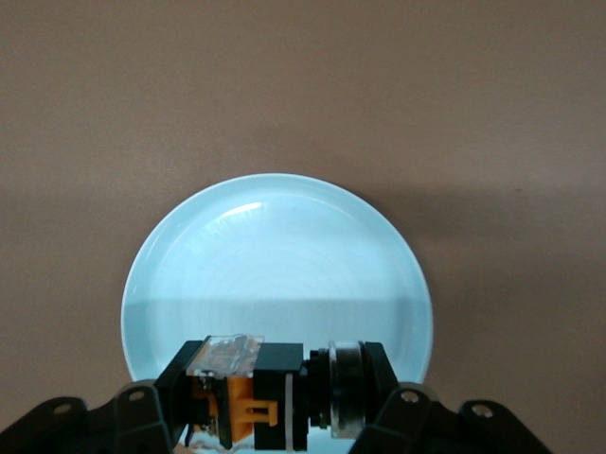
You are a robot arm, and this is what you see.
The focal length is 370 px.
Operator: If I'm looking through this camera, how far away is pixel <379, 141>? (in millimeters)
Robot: roughly 225 mm
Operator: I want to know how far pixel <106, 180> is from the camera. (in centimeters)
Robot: roughly 23.1 cm
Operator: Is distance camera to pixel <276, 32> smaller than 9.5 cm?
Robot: no
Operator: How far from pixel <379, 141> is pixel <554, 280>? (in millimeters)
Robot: roughly 143 mm
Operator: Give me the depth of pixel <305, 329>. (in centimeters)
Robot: roughly 23.2 cm
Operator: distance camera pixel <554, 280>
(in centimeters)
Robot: roughly 23.2 cm
